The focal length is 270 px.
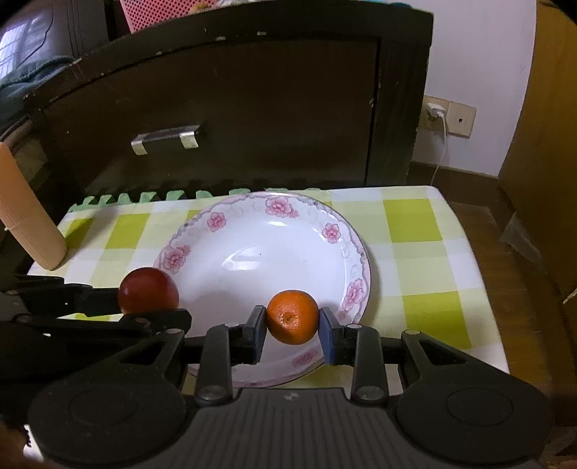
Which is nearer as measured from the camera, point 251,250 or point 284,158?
point 251,250

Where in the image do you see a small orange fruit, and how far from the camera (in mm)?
(293, 316), 133 mm

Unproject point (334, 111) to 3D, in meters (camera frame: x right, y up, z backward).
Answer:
(0.043, 0.134, -0.233)

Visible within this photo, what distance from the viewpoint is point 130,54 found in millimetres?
187

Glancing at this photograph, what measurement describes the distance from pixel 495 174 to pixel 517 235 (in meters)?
0.210

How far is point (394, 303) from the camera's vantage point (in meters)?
0.210

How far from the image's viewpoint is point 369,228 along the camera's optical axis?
0.853 feet

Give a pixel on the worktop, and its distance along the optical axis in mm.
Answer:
(414, 231), 250 mm

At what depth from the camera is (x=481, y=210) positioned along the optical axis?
678 mm

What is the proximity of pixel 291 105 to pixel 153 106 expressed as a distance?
0.507 feet

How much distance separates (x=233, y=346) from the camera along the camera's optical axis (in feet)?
0.313

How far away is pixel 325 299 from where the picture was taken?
211 mm

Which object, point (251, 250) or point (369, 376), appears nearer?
point (369, 376)

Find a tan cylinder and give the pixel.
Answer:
[32, 224]

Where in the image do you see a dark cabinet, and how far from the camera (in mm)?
(234, 108), 241 mm

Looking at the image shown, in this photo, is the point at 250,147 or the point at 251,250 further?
the point at 250,147

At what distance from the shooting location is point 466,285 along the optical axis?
207 millimetres

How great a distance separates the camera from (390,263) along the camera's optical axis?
234mm

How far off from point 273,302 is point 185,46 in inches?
9.58

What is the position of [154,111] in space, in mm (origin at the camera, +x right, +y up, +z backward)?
(-151, 156, -245)

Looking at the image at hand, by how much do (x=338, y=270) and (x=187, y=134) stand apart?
203mm
